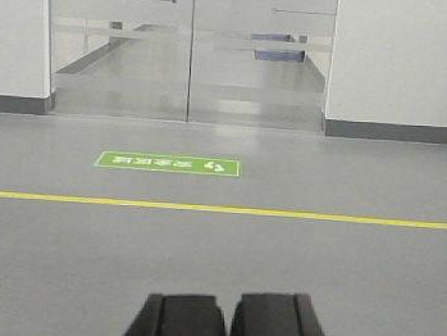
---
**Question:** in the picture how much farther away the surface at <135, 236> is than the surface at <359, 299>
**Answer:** around 0.33 m

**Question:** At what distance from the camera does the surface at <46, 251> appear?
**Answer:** around 2.24 m

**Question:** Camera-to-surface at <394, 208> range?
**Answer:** around 2.87 m

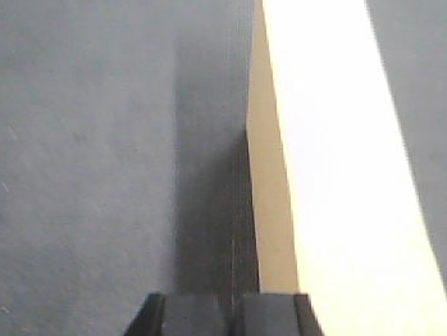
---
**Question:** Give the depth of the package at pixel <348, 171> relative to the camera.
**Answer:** around 0.27 m

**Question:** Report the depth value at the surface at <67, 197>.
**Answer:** around 0.42 m

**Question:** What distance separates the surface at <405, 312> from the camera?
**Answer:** around 0.23 m

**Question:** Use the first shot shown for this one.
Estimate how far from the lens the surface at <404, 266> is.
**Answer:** around 2.32 m

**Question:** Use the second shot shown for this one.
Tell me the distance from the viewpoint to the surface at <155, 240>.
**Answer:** around 0.41 m

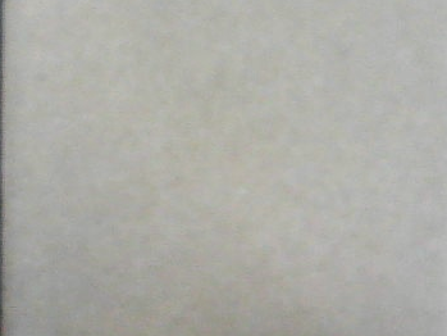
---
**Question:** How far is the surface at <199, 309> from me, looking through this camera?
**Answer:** around 0.08 m

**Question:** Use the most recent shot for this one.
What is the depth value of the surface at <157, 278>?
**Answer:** around 0.08 m

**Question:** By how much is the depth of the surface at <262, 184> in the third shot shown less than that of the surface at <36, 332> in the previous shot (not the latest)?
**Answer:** 0.29 m

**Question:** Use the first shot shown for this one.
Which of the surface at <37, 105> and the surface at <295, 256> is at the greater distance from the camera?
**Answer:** the surface at <37, 105>

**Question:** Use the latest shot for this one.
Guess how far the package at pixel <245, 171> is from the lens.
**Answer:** around 0.08 m

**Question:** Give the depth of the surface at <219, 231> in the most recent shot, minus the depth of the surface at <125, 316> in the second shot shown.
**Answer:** -0.30 m

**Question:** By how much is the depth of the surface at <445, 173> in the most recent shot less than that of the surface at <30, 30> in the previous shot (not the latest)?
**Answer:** 0.44 m

